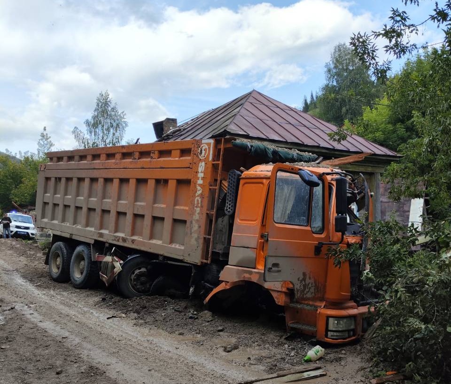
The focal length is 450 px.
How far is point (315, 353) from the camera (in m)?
4.844
